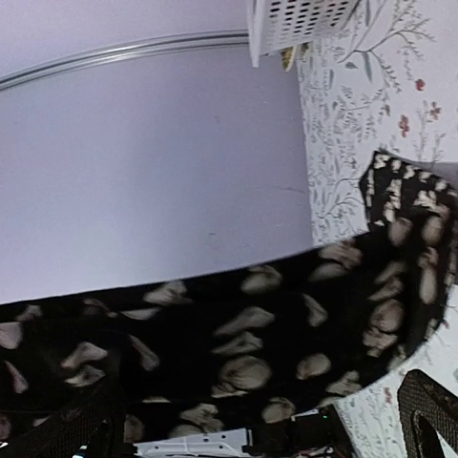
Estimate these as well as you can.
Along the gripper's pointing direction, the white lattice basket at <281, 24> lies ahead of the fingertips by 25.5 cm.
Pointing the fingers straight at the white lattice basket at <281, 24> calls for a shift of 2.1 cm right and 14.6 cm up.
